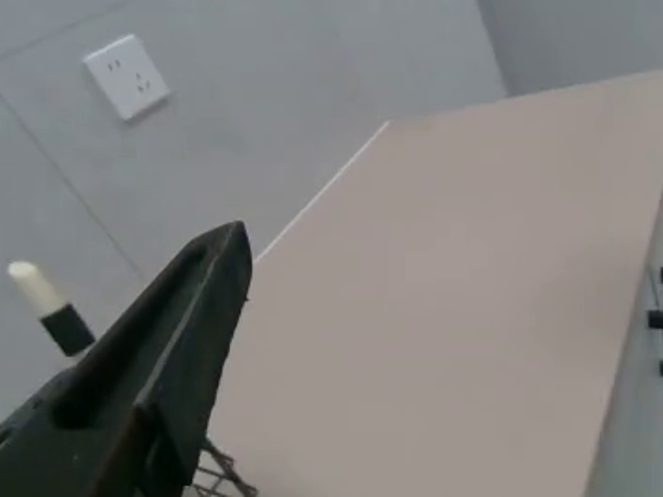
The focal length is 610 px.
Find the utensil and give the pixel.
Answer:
(45, 303)

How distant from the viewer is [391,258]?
2.700ft

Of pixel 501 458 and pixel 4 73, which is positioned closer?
pixel 501 458

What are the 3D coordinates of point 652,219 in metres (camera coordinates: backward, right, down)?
(-0.649, 0.368, -0.034)

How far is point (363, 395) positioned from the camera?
0.611m

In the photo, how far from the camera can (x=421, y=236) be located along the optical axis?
838 mm

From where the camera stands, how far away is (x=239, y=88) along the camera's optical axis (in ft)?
3.274

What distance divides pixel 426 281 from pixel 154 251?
0.378 m

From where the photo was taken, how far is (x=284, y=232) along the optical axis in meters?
1.053

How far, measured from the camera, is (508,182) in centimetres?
86.7

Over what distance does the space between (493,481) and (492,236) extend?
0.372 m

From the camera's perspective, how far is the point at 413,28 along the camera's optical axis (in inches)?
54.99

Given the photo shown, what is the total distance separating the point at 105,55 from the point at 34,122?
0.429ft

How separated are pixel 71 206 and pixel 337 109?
54.4cm

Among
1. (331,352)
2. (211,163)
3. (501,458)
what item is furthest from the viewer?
(211,163)

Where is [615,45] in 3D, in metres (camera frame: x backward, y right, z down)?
(-2.223, 1.093, -0.786)

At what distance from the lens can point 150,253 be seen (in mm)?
867
